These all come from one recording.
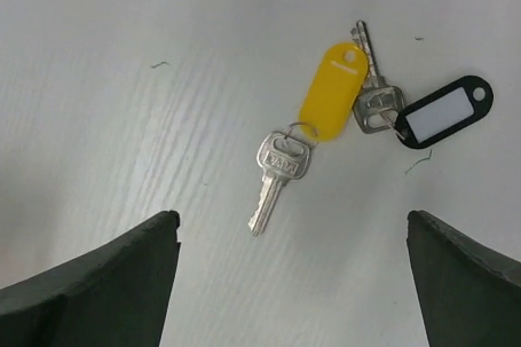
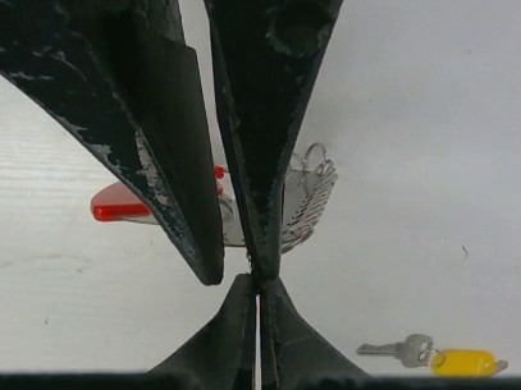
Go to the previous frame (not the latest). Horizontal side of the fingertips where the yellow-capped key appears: right
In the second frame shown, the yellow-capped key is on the right.
